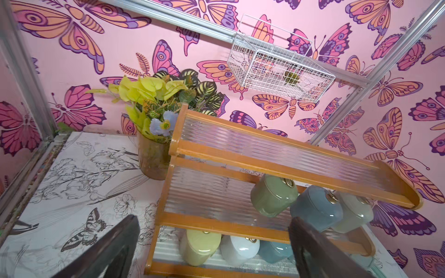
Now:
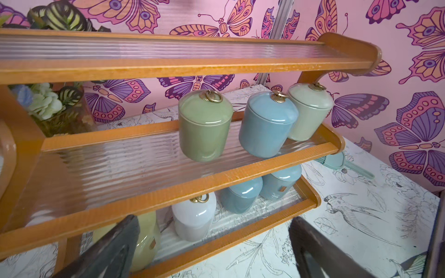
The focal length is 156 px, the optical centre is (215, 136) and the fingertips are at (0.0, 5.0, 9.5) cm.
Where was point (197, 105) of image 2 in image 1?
[276, 181]
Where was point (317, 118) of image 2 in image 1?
[358, 222]
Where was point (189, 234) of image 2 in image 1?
[231, 258]
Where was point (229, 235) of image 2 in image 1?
[255, 275]
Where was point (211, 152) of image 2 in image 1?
[270, 212]
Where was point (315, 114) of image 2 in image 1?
[357, 219]
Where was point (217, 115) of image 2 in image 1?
[286, 193]
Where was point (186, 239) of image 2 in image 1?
[226, 261]
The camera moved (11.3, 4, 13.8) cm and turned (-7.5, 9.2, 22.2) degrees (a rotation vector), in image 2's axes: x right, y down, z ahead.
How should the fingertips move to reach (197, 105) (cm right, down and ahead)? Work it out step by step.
Same point in image 1: (276, 181)
Lens distortion: small
With the camera's turn undone = (276, 181) rotated by (7.5, -9.2, -22.2) degrees = (256, 139)
Parallax in x = 256 - 197 = 59 px
Pixels from centre = 256 - 215 = 41 px
Depth = (focal length * move right - pixels from centre * move ahead) / parallax = (156 * 11.3 - 41 * 13.8) / 59 = (1762.8 - 565.8) / 59 = 1197 / 59 = 20.3 cm
Right of the camera: about -2.3 cm
Down from the camera: about -3.7 cm
From the fingertips = (right, down, depth) - fingertips = (-2.3, -3.7, 20.3) - (0.0, 5.0, 9.5) = (-2.3, -8.7, 10.8) cm
Between the fingers? no
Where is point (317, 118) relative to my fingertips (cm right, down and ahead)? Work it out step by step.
Same point in image 1: (358, 222)
Lens distortion: small, but non-square pixels can throw off triangulation
Depth: about 26.5 cm
Right of the camera: about 17.5 cm
Down from the camera: about -2.9 cm
From the fingertips = (right, down, depth) - fingertips = (17.5, -2.9, 26.5) - (0.0, 5.0, 9.5) = (17.5, -7.9, 17.0) cm
Between the fingers? no
